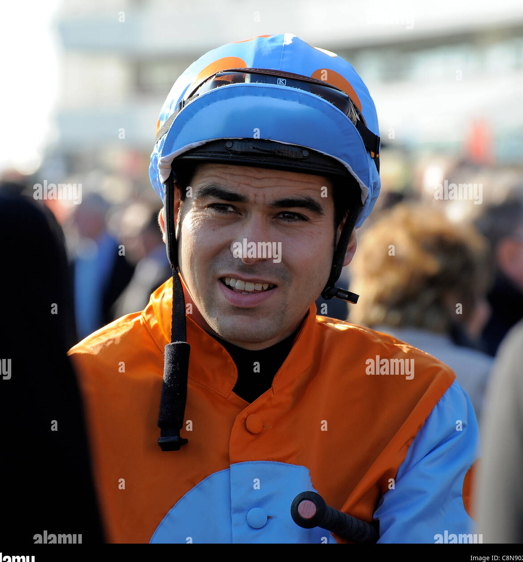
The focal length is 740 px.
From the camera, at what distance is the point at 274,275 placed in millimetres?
1905

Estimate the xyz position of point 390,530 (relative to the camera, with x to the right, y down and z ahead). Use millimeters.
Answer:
(307, 596, 1763)

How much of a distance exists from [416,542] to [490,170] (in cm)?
398

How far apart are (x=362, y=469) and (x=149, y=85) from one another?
36.5m

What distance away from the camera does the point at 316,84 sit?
1.95 metres

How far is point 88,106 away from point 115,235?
103 feet

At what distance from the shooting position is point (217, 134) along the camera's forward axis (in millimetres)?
1866

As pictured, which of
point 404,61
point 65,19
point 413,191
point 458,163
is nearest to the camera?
point 458,163

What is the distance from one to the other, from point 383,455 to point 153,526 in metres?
0.59

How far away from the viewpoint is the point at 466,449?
190 centimetres

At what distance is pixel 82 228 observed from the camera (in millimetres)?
7211

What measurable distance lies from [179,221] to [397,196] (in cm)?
401

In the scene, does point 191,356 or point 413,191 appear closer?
point 191,356

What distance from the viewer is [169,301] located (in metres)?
2.02

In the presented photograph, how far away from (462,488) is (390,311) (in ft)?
4.33

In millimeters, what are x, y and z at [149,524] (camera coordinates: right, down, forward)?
(-269, 581, 1762)

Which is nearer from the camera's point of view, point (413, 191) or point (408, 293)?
point (408, 293)

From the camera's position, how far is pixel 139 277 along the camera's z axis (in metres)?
5.26

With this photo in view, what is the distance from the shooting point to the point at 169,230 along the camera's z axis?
2.07 m

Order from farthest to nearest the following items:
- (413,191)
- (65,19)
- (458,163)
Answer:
(65,19), (413,191), (458,163)

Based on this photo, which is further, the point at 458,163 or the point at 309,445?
the point at 458,163

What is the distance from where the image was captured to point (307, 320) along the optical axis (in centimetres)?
206

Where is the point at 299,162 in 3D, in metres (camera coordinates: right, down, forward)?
(0.10, -0.30, 1.88)
